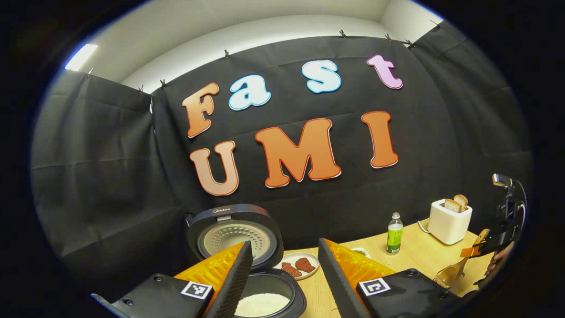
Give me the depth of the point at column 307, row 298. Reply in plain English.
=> The distance from the camera to the point at column 307, row 298 comes out to 13.9 in.
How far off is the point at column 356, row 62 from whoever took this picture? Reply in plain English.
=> Seen from the camera, the point at column 356, row 62 lies at a depth of 28.7 in.
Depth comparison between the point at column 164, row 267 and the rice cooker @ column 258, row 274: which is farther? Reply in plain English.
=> Between the point at column 164, row 267 and the rice cooker @ column 258, row 274, the object deeper in the scene is the point at column 164, row 267.
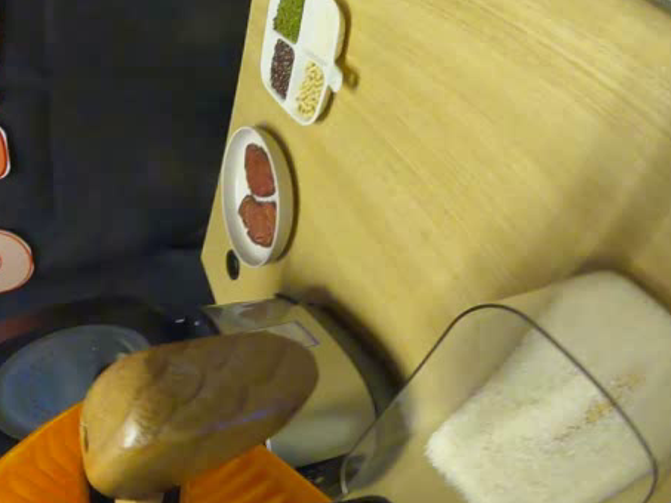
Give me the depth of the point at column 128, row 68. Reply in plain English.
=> The distance from the camera to the point at column 128, row 68 comes out to 23.6 in.
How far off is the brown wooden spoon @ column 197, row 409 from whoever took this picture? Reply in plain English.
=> Seen from the camera, the brown wooden spoon @ column 197, row 409 lies at a depth of 3.4 in.
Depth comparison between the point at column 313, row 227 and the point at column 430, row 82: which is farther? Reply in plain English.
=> Between the point at column 313, row 227 and the point at column 430, row 82, the object deeper in the scene is the point at column 313, row 227.
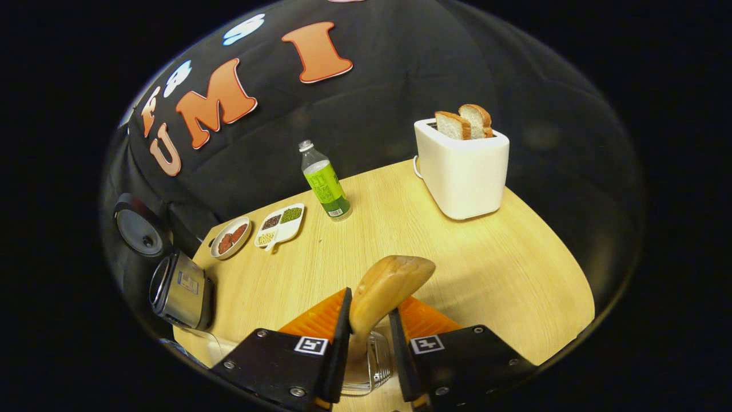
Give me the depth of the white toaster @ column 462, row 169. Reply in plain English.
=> The distance from the camera to the white toaster @ column 462, row 169 comes out to 9.0 in.
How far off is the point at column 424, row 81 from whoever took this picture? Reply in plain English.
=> Seen from the camera, the point at column 424, row 81 lies at a depth of 16.1 in.
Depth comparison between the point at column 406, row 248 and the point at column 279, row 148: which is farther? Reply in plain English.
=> Between the point at column 406, row 248 and the point at column 279, row 148, the object deeper in the scene is the point at column 279, row 148.
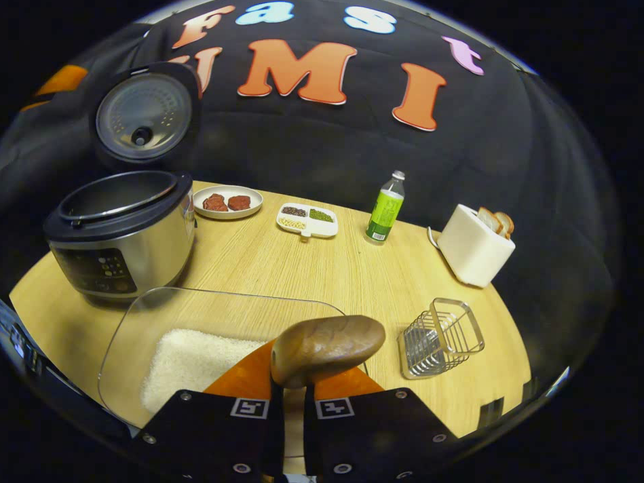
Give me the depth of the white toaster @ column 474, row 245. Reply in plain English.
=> The distance from the camera to the white toaster @ column 474, row 245 comes out to 16.8 in.
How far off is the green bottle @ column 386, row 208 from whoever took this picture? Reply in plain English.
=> Seen from the camera, the green bottle @ column 386, row 208 lies at a depth of 19.4 in.
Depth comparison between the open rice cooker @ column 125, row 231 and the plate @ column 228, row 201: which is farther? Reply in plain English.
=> Between the open rice cooker @ column 125, row 231 and the plate @ column 228, row 201, the object deeper in the scene is the plate.
